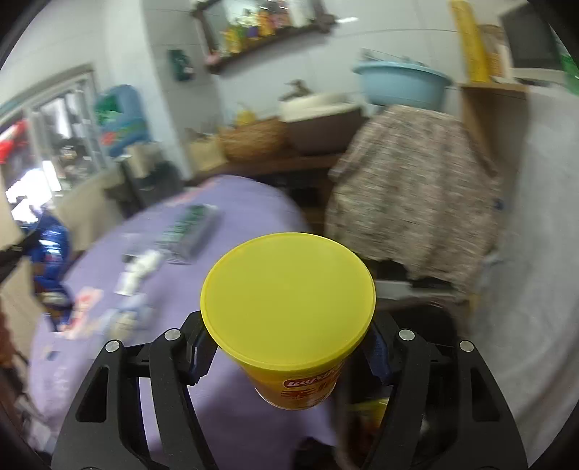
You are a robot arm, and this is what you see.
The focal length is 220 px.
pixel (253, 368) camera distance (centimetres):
6.4
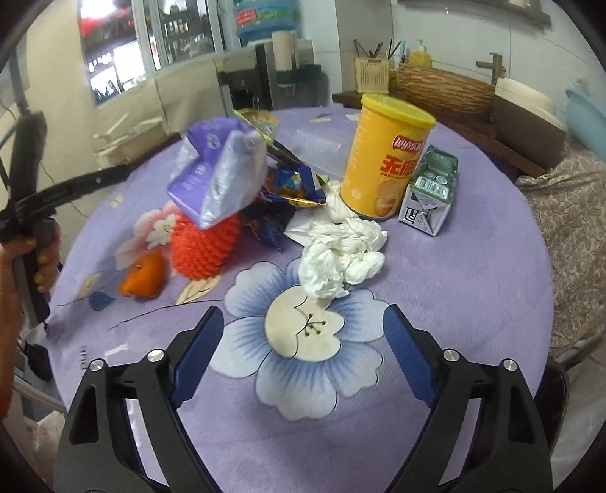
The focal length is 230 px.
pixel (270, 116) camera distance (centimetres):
18.1
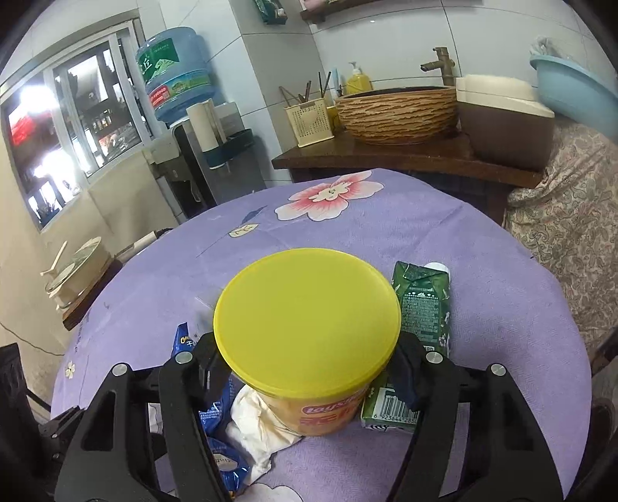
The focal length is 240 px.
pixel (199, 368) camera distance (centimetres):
7.2
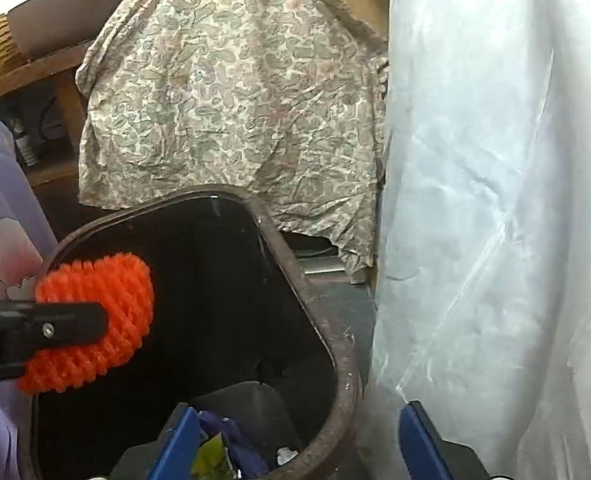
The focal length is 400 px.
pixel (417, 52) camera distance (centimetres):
34.4
